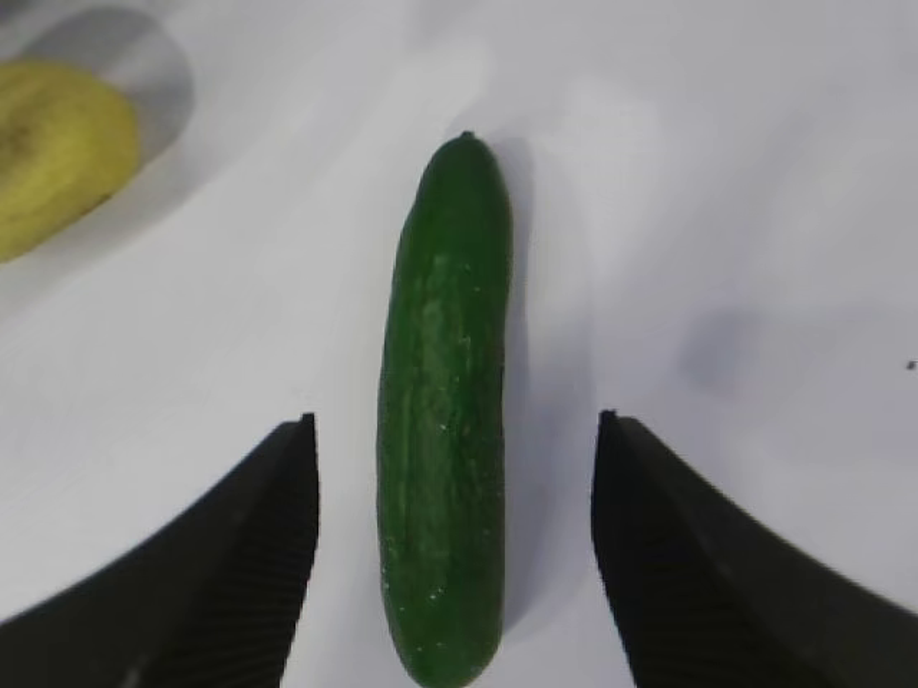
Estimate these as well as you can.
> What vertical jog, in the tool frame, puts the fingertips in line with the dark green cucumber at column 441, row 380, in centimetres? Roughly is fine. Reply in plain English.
The up/down move of the end effector in its own frame that lines it up with the dark green cucumber at column 441, row 380 is 4 cm down.
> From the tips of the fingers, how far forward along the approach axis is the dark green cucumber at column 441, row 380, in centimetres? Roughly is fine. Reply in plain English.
In the pointing direction, the distance still to close between the jaws and the dark green cucumber at column 441, row 380 is 10 cm.
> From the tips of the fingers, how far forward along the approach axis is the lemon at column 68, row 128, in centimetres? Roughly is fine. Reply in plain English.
In the pointing direction, the distance still to close between the jaws and the lemon at column 68, row 128 is 11 cm.
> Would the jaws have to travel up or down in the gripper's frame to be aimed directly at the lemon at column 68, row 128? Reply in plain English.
In the tool frame, the vertical direction toward the lemon at column 68, row 128 is up.
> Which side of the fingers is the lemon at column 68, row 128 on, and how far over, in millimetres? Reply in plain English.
Measured left/right from the fingertips, the lemon at column 68, row 128 sits 108 mm to the left.
